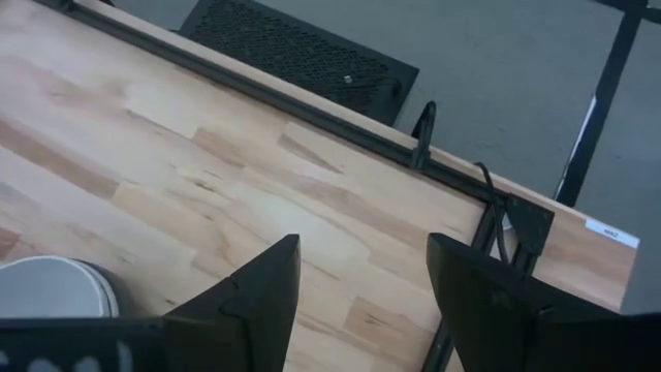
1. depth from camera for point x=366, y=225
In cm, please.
Approximately 44.9 cm.
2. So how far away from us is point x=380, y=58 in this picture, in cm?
81.0 cm, roughly.
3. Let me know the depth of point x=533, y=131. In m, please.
Somewhere near 1.354 m.
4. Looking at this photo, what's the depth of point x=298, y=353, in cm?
Its depth is about 41.5 cm.
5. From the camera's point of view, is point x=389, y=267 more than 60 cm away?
no
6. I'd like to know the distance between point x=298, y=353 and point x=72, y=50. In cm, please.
About 57.3 cm, straight-line.
